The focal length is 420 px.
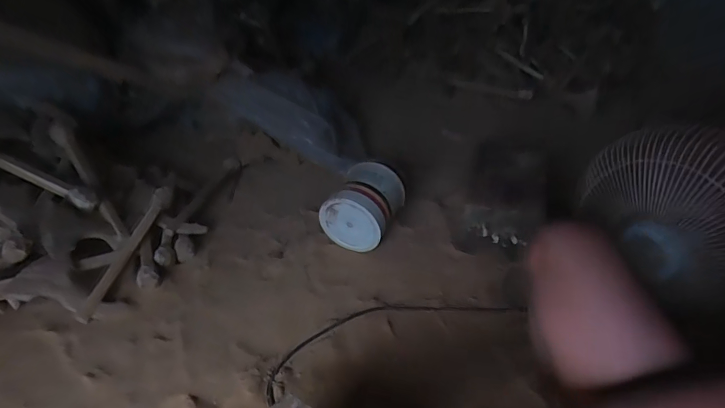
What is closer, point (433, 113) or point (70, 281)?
point (70, 281)

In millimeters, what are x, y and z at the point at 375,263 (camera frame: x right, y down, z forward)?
(34, 154, 1091)

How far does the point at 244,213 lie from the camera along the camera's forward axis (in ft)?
3.940

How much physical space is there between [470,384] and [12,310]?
99.0 centimetres

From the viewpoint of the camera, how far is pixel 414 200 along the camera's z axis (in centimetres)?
120.1

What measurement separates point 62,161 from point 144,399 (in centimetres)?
63.8

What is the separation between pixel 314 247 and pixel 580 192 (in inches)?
26.75

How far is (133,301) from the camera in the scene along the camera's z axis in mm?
961

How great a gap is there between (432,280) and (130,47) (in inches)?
40.66

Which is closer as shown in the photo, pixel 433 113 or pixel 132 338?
pixel 132 338

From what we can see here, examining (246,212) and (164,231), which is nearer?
(164,231)

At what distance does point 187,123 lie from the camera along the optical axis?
130.8cm

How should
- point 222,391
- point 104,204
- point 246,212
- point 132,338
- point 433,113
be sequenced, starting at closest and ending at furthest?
1. point 222,391
2. point 132,338
3. point 104,204
4. point 246,212
5. point 433,113

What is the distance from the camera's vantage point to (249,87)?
1.260 metres

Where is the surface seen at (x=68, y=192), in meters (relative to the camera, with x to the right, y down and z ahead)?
(-0.680, -0.027, 0.972)

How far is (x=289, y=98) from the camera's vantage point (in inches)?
51.77

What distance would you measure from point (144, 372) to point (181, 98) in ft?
2.565

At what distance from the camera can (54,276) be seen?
0.906 m

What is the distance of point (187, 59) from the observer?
1192 millimetres

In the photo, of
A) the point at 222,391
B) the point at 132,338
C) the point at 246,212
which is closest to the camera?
the point at 222,391

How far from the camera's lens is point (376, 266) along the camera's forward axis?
108.1 cm

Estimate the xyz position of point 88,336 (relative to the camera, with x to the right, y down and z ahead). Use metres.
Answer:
(-0.575, 0.279, 0.882)

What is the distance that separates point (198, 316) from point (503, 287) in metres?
0.722
